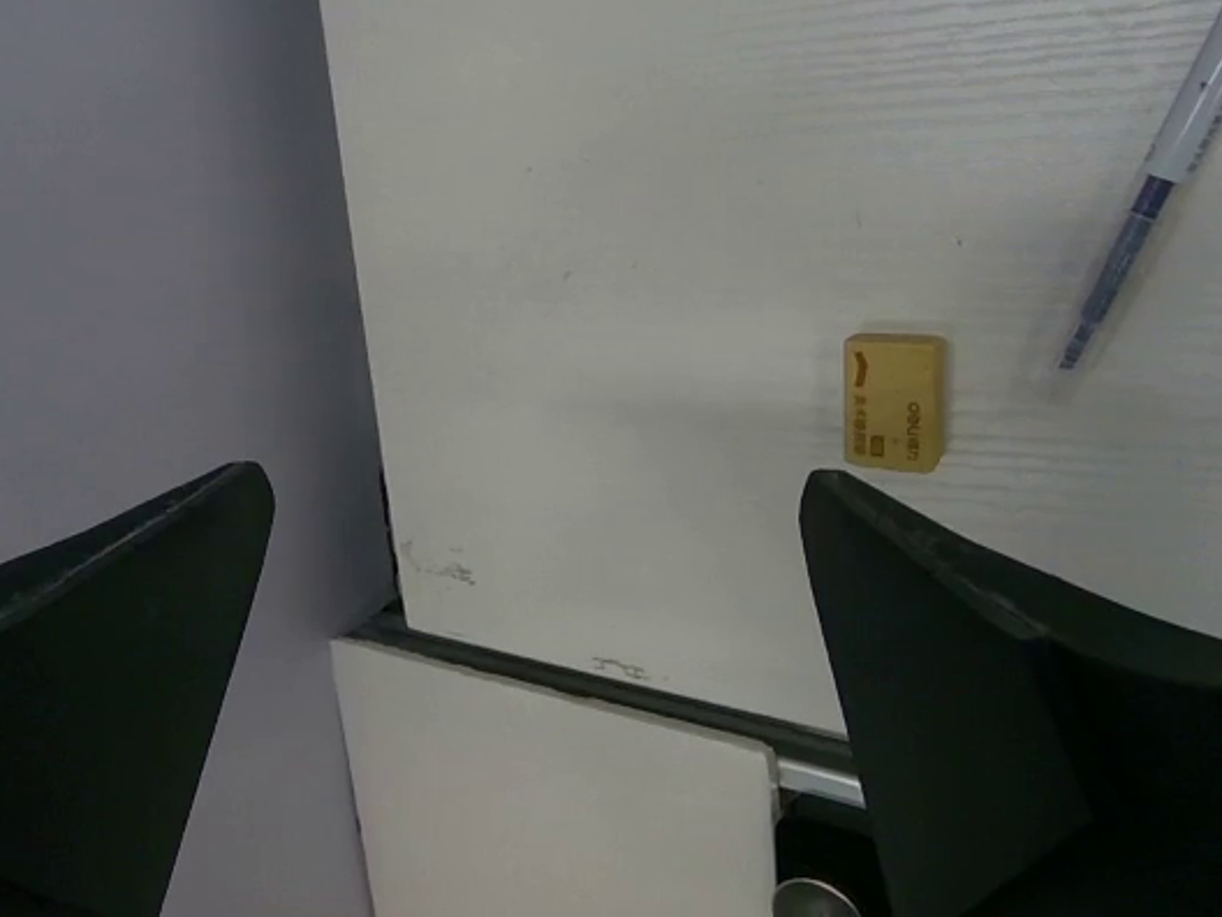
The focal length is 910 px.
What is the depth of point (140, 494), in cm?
29.0
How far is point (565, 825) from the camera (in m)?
0.327
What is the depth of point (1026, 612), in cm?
8.4
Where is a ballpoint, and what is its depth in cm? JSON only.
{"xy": [1193, 116], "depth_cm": 18.1}
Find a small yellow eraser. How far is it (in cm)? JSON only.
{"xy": [889, 401], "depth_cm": 21.8}
